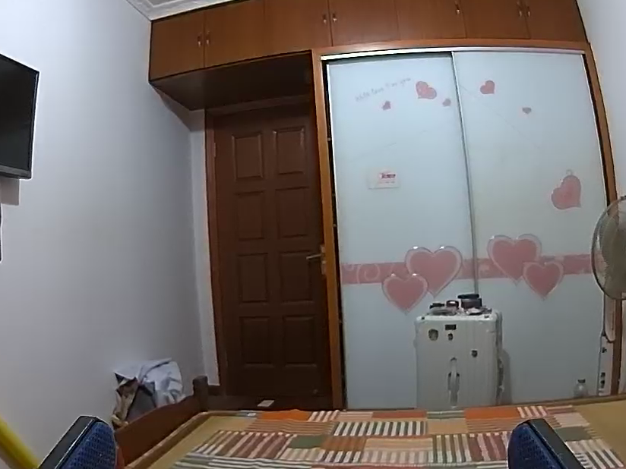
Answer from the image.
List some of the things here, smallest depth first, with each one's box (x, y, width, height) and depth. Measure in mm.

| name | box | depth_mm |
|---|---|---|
| white suitcase | [415, 309, 87, 102] | 1890 |
| brown wooden door | [150, 11, 54, 67] | 2425 |
| brown wooden door | [207, 103, 124, 304] | 3018 |

